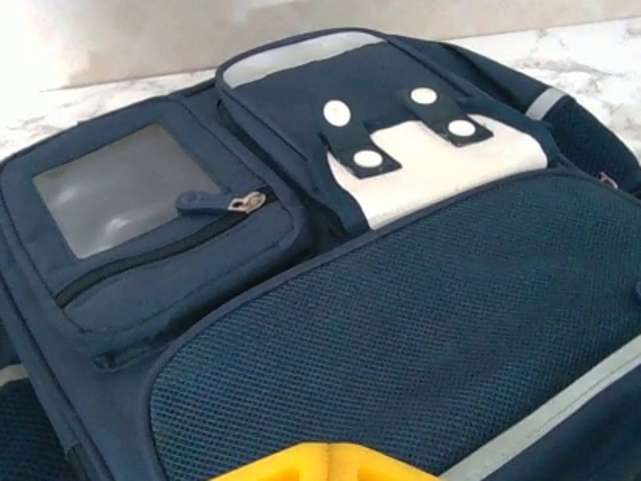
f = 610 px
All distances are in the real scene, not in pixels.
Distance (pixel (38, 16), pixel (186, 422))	33 centimetres
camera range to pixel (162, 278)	26 centimetres
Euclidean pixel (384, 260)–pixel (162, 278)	9 centimetres
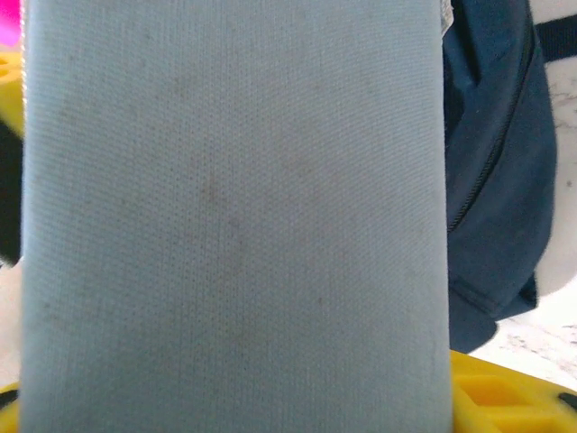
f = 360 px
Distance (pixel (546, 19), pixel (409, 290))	24 centimetres
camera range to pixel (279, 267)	6 centimetres
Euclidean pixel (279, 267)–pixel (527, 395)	5 centimetres
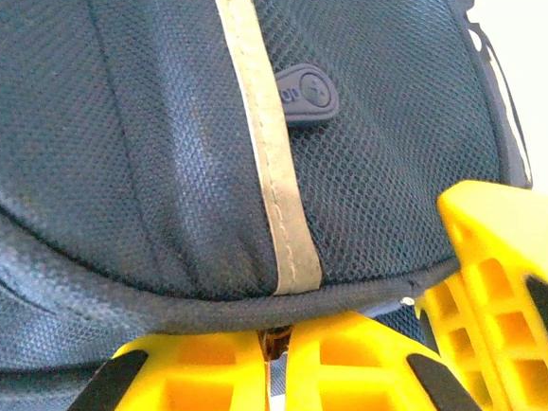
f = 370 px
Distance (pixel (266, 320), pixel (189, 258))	2 centimetres
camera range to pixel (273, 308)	7 centimetres
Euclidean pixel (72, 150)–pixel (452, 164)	10 centimetres
